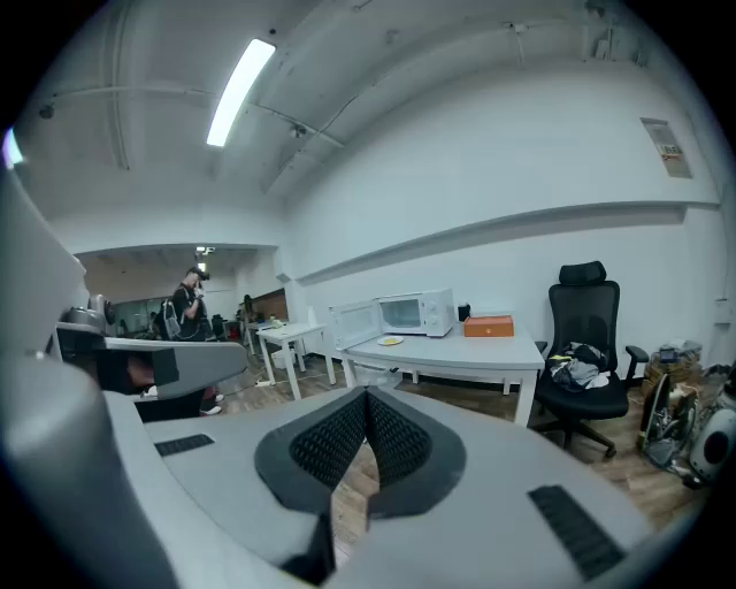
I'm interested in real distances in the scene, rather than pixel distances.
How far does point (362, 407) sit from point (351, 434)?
0.058 feet

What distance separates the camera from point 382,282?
2010 millimetres

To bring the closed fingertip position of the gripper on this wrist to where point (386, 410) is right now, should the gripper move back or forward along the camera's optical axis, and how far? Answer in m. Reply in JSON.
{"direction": "back", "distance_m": 0.023}

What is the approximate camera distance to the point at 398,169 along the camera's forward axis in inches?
60.12

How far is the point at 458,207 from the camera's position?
1.262m

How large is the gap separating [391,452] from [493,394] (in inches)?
72.30

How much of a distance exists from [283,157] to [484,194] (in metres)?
2.638

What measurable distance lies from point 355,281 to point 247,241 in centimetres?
190.3

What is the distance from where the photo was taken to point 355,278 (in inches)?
89.12

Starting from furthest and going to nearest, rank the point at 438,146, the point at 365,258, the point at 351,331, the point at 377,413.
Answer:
the point at 365,258
the point at 438,146
the point at 351,331
the point at 377,413

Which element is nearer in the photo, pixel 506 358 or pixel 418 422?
pixel 418 422

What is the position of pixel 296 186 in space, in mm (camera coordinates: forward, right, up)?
(2702, -1311, 2018)

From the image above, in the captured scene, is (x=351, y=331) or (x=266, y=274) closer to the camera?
(x=351, y=331)

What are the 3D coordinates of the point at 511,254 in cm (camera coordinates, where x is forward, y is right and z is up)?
(116.4, 116.3, 35.5)

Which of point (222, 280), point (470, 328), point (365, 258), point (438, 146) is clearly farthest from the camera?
point (222, 280)

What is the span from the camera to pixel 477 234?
1313 mm

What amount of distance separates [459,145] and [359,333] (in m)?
1.775

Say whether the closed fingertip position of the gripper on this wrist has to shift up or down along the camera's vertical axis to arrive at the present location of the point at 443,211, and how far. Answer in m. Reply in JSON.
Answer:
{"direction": "up", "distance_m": 0.809}

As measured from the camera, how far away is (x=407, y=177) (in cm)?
148.7

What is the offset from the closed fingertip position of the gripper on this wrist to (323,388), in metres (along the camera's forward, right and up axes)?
(1.847, -0.541, -1.047)

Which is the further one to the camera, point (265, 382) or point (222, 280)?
point (222, 280)

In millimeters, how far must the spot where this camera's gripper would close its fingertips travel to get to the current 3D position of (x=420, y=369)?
696

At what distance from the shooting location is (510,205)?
3.321ft

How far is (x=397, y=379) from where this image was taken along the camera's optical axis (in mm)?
1882

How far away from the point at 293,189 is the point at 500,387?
413.6 cm

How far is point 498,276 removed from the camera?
4.109 feet

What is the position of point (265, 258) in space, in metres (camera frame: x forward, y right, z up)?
(3.820, -2.520, 0.976)
